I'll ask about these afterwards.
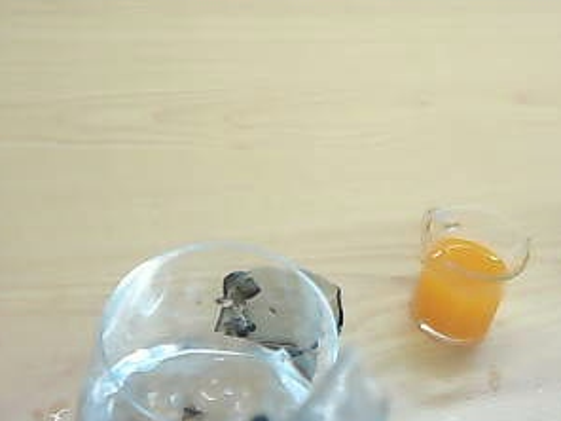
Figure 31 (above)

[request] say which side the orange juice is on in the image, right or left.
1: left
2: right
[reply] 2
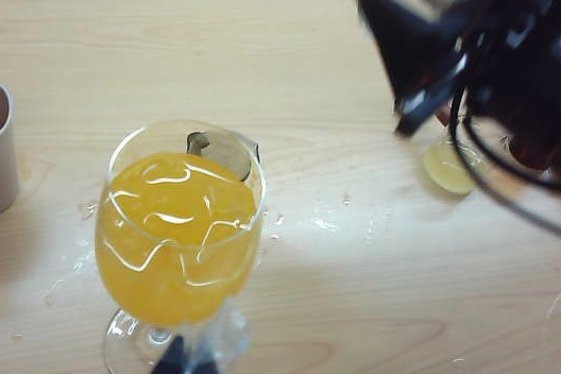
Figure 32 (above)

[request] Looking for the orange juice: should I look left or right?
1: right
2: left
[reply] 2
